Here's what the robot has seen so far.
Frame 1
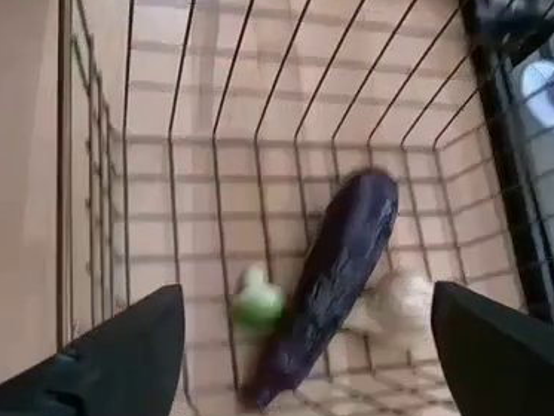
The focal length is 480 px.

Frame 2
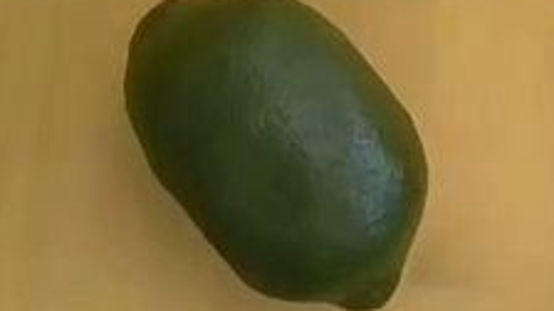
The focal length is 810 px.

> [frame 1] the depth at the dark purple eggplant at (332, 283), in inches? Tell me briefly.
Looks like 10.5 in.
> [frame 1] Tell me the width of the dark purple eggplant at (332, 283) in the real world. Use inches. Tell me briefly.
1.3 in or so.
